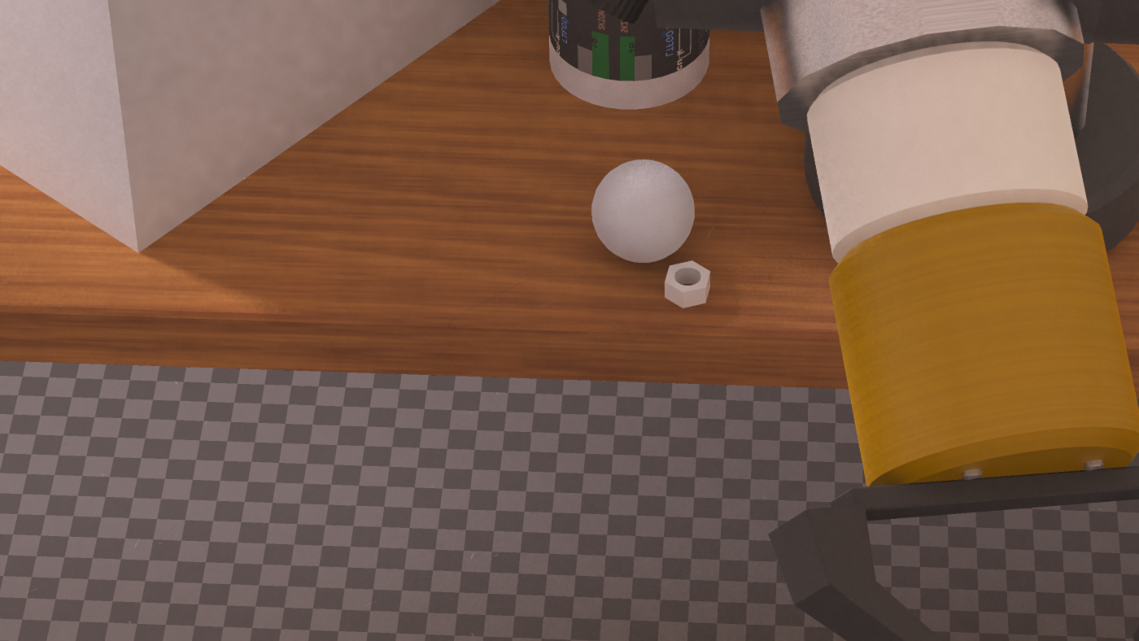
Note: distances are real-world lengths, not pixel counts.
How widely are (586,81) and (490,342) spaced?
139mm

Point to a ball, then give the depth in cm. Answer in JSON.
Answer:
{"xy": [643, 211], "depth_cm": 142.0}

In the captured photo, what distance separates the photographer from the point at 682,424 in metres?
2.403

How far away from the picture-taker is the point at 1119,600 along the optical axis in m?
2.287

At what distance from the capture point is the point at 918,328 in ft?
2.981

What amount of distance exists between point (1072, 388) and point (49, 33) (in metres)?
0.614

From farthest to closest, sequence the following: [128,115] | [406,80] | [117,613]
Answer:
[117,613] → [406,80] → [128,115]

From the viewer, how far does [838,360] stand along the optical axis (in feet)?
4.677

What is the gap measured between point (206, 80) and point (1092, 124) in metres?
0.345

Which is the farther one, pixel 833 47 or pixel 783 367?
pixel 783 367

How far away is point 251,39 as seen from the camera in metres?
1.448

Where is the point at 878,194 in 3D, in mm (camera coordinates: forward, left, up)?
(923, -77, 31)

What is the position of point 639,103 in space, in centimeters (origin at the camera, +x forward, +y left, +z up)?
(151.4, -2.9, 8.8)

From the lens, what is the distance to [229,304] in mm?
1433

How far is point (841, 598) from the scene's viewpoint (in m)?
0.893

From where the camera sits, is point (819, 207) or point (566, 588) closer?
point (819, 207)

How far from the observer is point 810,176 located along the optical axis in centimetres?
146.5

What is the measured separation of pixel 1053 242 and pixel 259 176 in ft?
2.050
